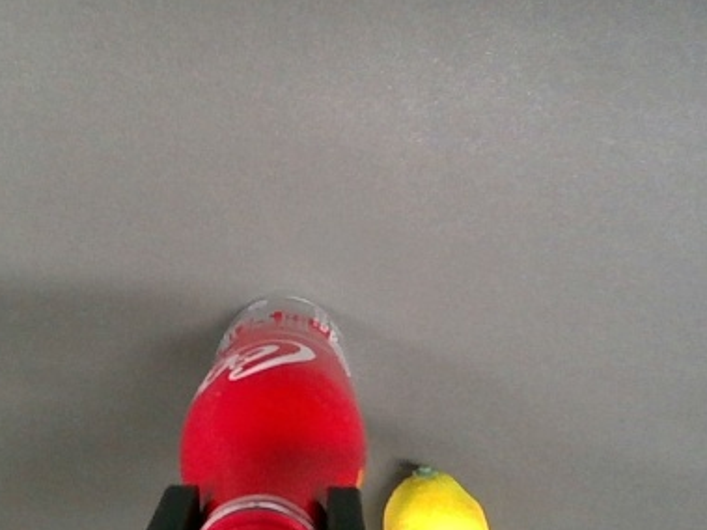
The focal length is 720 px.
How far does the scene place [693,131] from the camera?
29.7 cm

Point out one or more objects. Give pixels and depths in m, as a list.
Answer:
- bottle (265, 465): 0.146 m

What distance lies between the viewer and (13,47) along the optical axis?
26.7 cm

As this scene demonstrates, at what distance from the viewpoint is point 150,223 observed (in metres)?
0.281

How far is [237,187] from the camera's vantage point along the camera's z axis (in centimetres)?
28.2

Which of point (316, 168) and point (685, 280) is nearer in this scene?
point (316, 168)

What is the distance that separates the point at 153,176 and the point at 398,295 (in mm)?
109

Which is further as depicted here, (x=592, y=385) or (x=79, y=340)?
(x=592, y=385)

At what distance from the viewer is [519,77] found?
0.287 m

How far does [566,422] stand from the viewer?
1.013 feet

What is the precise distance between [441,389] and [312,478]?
161 mm

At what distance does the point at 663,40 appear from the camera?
0.291m

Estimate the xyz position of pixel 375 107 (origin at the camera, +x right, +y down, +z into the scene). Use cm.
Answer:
(0.8, -6.1, 28.3)

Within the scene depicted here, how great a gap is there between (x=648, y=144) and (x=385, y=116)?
0.347 ft

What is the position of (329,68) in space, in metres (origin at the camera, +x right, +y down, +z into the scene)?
(-0.010, -0.076, 0.279)

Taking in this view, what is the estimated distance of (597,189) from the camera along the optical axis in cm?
29.6

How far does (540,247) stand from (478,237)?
0.084ft
